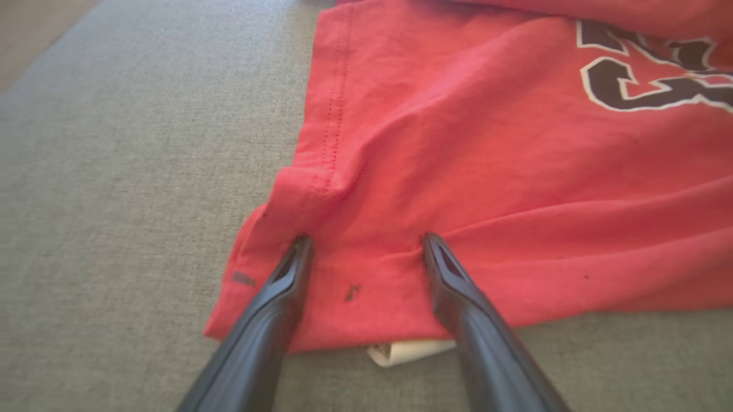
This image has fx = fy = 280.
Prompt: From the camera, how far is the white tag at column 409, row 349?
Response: 0.083 meters

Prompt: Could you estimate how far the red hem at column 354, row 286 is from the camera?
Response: 0.093 meters

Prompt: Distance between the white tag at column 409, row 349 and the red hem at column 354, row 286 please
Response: 0.025 meters

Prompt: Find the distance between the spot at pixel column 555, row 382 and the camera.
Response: 0.084 meters

